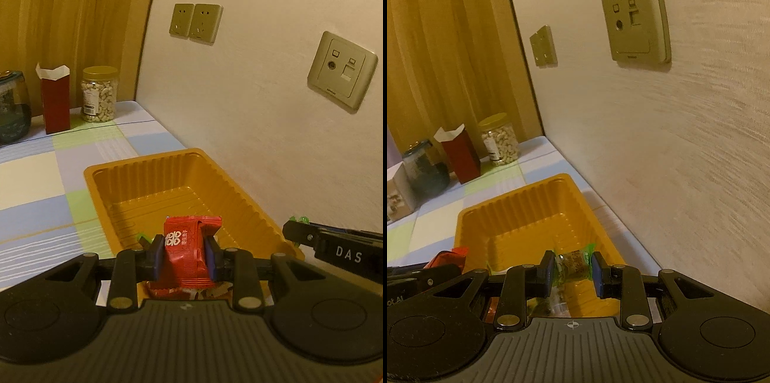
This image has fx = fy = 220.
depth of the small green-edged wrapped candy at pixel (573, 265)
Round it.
13 cm.
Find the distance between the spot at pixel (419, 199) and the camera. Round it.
59 cm.
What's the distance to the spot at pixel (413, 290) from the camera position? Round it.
10 cm.
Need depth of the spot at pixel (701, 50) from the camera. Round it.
11 cm.
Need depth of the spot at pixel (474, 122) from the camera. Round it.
64 cm.
